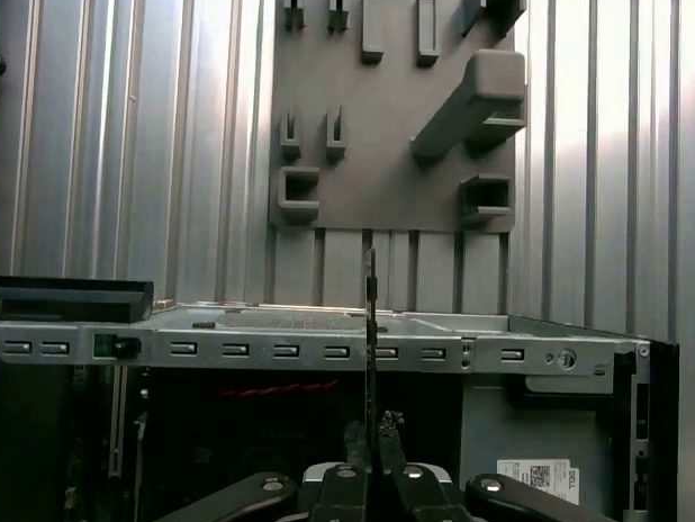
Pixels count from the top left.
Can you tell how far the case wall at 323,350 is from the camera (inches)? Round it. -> 8
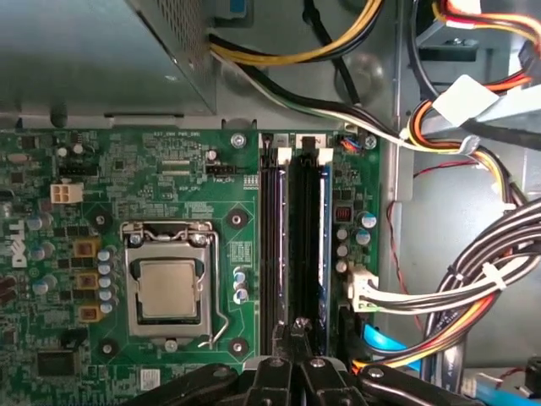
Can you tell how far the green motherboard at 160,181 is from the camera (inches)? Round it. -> 7
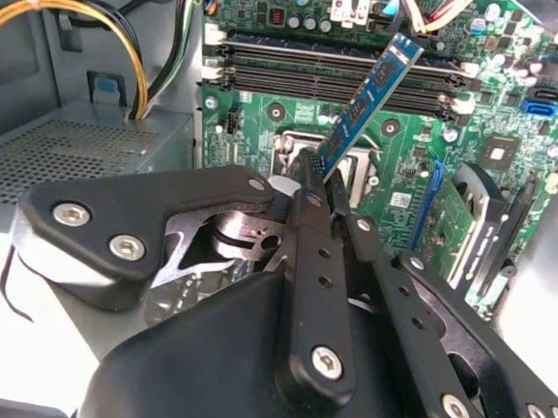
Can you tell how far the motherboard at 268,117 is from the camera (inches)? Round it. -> 10
